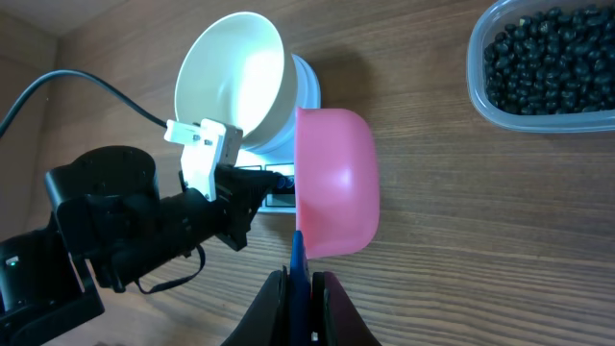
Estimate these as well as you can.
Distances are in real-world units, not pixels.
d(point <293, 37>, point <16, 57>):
31.7 inches
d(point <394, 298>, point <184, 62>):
15.0 inches
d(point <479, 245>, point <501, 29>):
7.8 inches
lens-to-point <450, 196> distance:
12.6 inches
